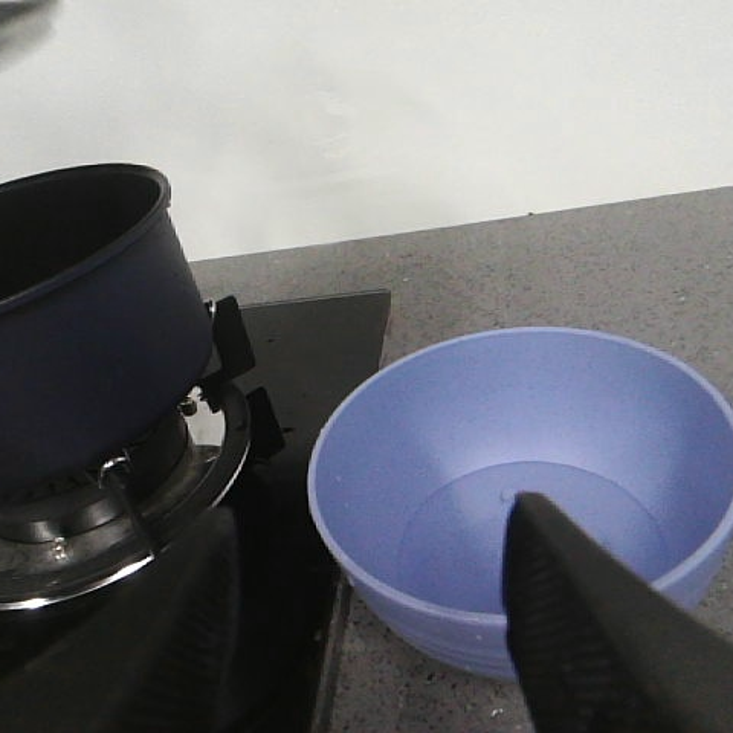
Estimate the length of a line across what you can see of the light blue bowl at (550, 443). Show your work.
Real size ≈ 14.1 cm
Edge pixels: (340, 564), (732, 409)
Size in the image = √((732 - 340)² + (564 - 409)²) = 422 px
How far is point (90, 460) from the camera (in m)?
0.310
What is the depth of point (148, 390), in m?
0.319
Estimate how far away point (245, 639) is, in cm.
30.2
